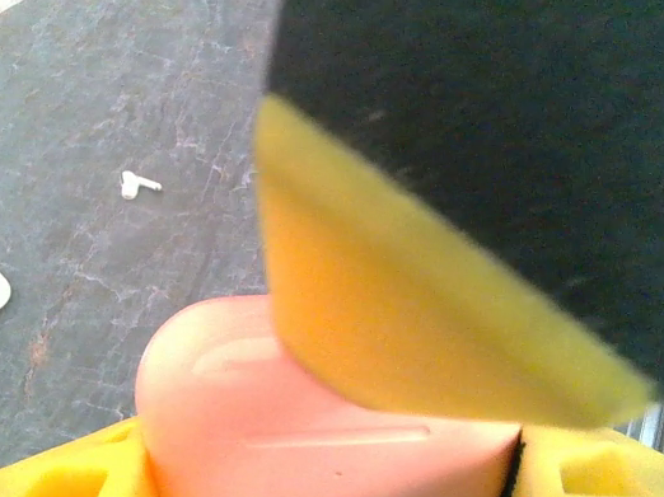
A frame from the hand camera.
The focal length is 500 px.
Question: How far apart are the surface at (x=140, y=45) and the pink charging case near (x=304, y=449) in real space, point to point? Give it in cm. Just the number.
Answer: 54.8

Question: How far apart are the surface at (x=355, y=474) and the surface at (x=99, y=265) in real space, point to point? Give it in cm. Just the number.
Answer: 34.9

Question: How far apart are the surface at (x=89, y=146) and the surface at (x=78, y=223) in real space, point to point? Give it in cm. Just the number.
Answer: 8.5

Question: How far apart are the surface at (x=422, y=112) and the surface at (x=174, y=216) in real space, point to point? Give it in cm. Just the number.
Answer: 38.8

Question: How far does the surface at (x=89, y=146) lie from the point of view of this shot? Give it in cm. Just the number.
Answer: 43.5

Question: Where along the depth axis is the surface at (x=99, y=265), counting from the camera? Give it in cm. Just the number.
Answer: 36.9

